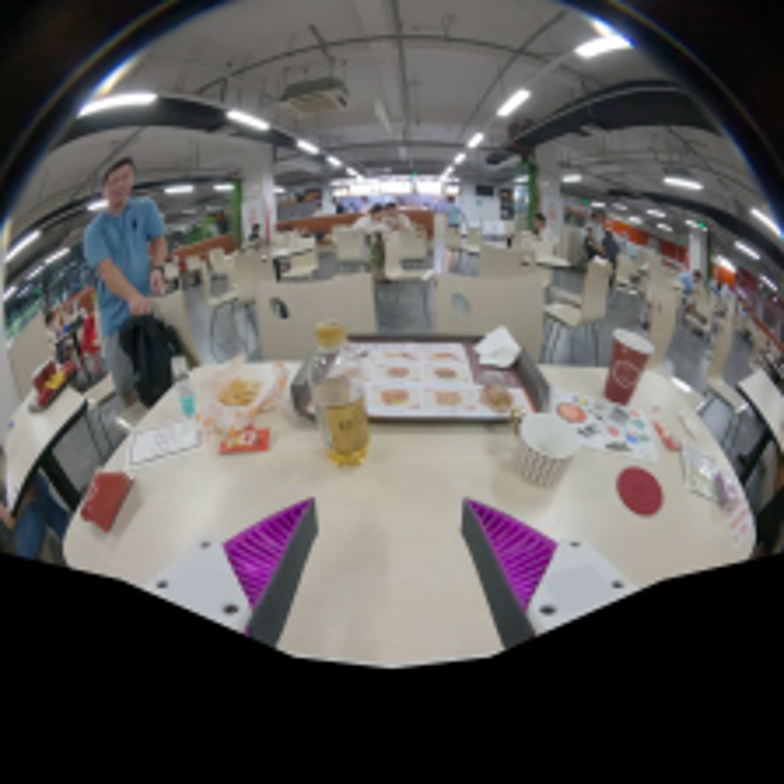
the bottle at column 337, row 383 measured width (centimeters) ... 5.2
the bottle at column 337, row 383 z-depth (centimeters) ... 30.9
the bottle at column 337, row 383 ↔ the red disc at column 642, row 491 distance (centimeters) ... 42.4
